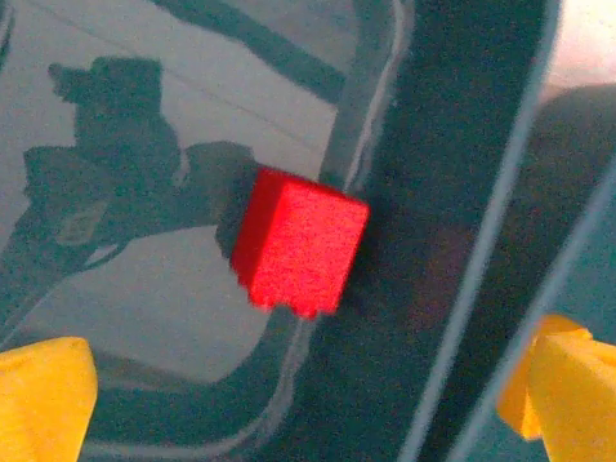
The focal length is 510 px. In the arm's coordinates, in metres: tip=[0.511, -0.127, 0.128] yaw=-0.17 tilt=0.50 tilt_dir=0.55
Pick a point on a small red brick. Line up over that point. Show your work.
Small red brick: pixel (302, 229)
Spot straight below the gripper: (203, 234)
Gap right in the picture: about 0.025 m
Gap up in the picture: about 0.007 m
Picture right, in the arm's axes = (cos(yaw), sin(yaw)) = (cos(-0.17), sin(-0.17)) = (0.986, -0.169)
Picture up, in the arm's axes = (-sin(yaw), cos(yaw)) = (0.169, 0.986)
Move = gap right * picture right + gap up * picture up = 0.025 * (0.986, -0.169) + 0.007 * (0.169, 0.986) = (0.026, 0.003) m
New position = tip + move = (0.511, -0.127) + (0.026, 0.003) = (0.537, -0.124) m
Distance to move = sqrt(0.026^2 + 0.003^2) = 0.026 m
Lined up already (within 0.02 m)? 0.026 >= 0.02, so no
